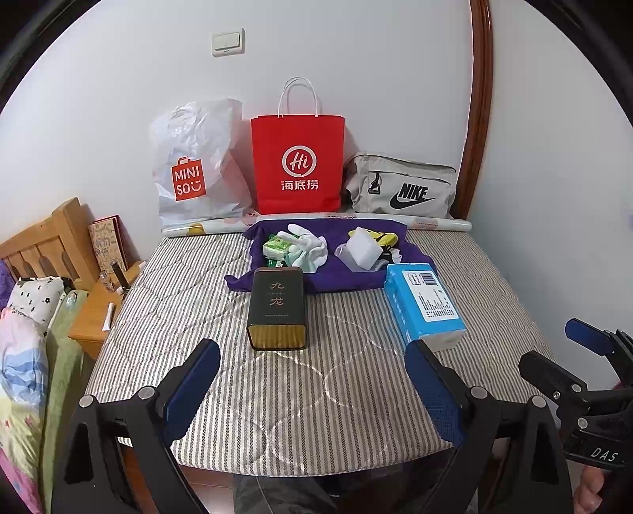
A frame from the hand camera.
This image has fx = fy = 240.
Suppose the robot's fingers can barely span the white sponge block at <363, 248>. Would they span the Miniso plastic bag at <198, 181>?
[A] no
[B] yes
[A] no
If your backpack had only a little room left, which would be easier to squeeze in: the white sponge block at <363, 248> or the Miniso plastic bag at <198, 181>?
[A] the Miniso plastic bag
[B] the white sponge block
[B] the white sponge block
